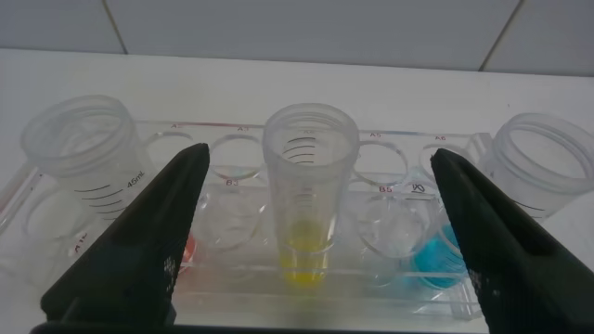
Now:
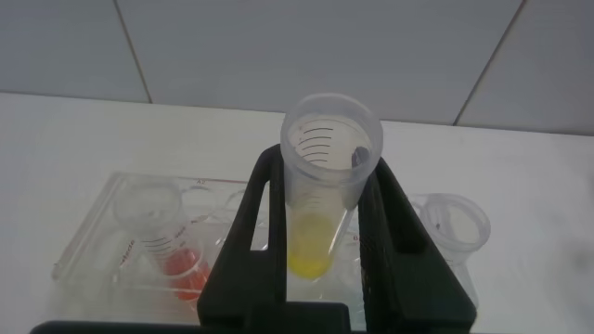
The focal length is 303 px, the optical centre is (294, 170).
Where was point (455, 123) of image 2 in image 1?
[481, 69]
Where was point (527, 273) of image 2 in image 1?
[580, 233]
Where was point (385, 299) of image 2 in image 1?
on the gripper
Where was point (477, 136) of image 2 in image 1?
[506, 82]
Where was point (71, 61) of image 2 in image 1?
[23, 2]
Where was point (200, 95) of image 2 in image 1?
[183, 42]
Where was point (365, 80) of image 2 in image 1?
[376, 15]
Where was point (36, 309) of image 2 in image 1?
out of view
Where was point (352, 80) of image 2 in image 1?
[361, 16]
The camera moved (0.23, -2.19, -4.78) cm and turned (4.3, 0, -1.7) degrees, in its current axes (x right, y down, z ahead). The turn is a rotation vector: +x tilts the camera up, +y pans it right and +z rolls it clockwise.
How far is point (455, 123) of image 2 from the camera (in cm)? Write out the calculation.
Match in image 1: (481, 69)
Lens distortion: small
Without the rotation = (481, 69) rotated by (-4.3, 0, 1.7) degrees = (480, 99)
Shift in x = 480 − 455 = 25 px
Pixels from centre = 480 − 294 = 186 px
Depth = (focal length × move right − pixels from centre × move ahead) / shift = (303 × 0.23 − 186 × (-4.78)) / 25 = (69.69 − (-889.08)) / 25 = 958.77 / 25 = 38.4 cm
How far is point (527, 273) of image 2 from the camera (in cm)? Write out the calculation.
Match in image 1: (580, 233)
Lens distortion: small
Without the rotation = (580, 233) rotated by (-4.3, 0, 1.7) degrees = (583, 266)
Shift in x = 583 − 527 = 56 px
Pixels from centre = 583 − 294 = 289 px
Depth = (focal length × move right − pixels from centre × move ahead) / shift = (303 × 0.23 − 289 × (-4.78)) / 56 = (69.69 − (-1381.42)) / 56 = 1451.11 / 56 = 25.9 cm
